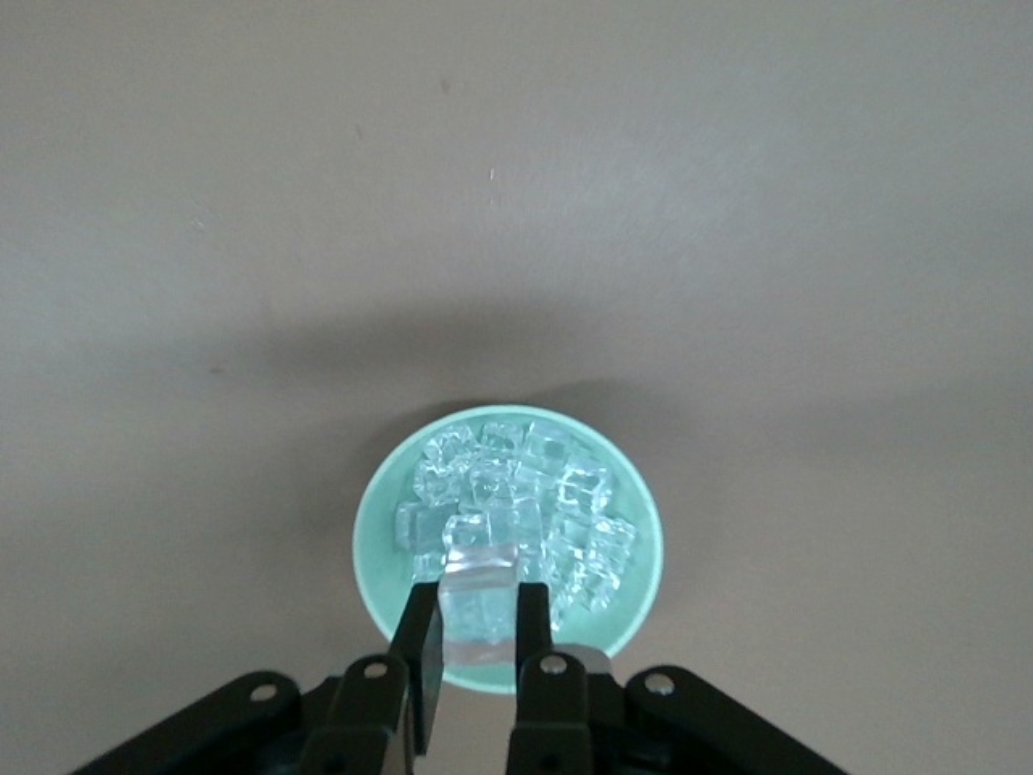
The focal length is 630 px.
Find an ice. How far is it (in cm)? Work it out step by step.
Location: (586, 483)
Opposite edges: (558, 480), (611, 487)
Apparent size = √((611 - 558)² + (487 - 480)²) = 53 px
Actual size ≈ 2.5 cm
Depth = focal length × actual size / apparent size = 630 × 2.5 / 53 = 29.7 cm
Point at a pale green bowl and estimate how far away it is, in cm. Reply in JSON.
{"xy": [381, 564], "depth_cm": 28.7}
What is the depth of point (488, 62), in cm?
28.0
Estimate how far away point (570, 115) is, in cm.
28.4
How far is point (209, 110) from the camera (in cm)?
28.5
